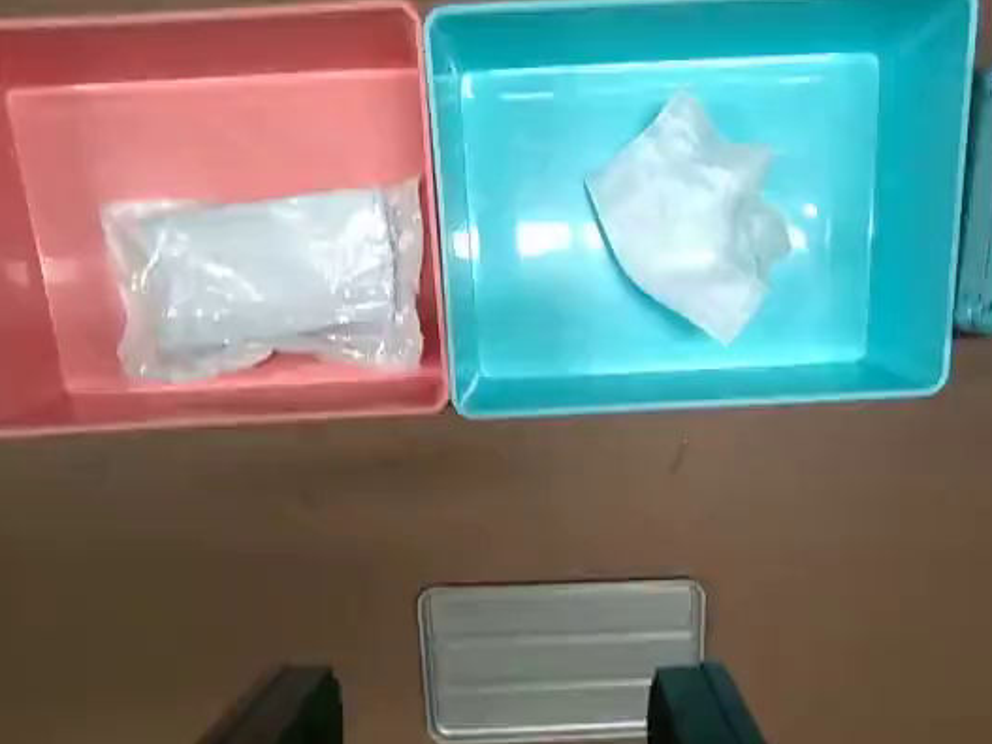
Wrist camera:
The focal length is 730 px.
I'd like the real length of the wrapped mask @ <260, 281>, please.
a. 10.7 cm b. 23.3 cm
b.
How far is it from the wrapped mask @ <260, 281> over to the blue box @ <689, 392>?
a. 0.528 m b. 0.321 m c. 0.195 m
b.
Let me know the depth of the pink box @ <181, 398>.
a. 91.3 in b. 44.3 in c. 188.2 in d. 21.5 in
d.
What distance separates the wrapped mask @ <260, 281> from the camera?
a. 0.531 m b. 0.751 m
a.
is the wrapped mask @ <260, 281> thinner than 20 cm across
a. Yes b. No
a.
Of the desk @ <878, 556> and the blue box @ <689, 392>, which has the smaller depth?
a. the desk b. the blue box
b.
